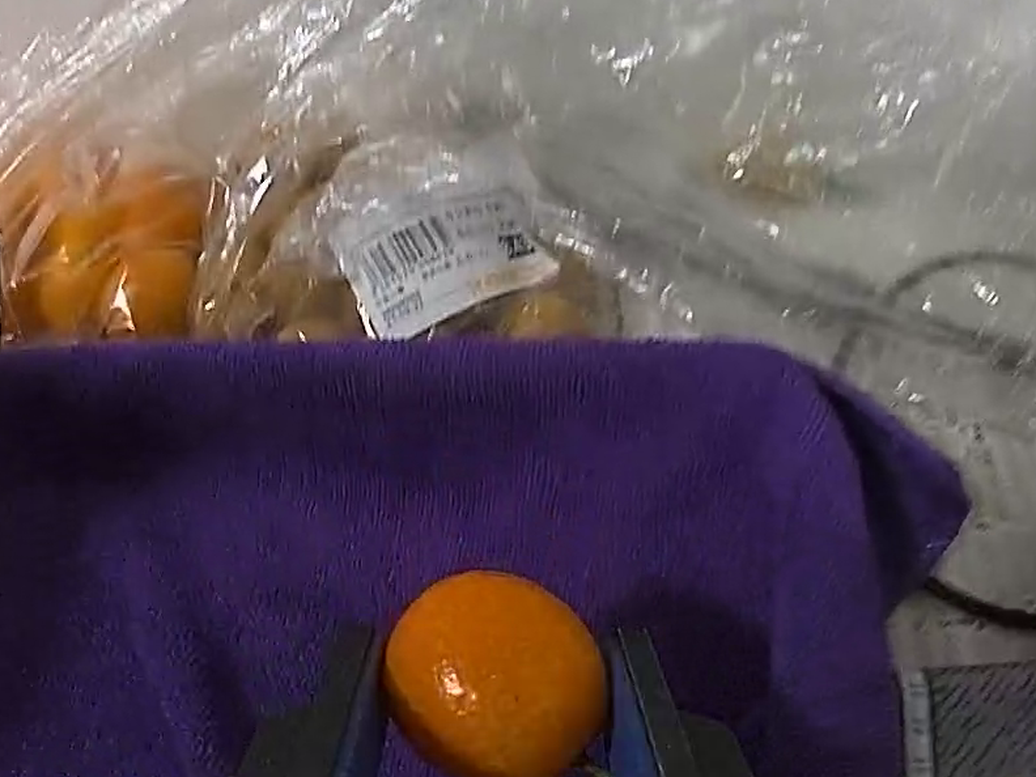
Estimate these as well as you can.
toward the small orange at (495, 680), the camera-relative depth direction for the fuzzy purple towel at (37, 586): closer
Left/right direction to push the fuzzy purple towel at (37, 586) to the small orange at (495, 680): right.
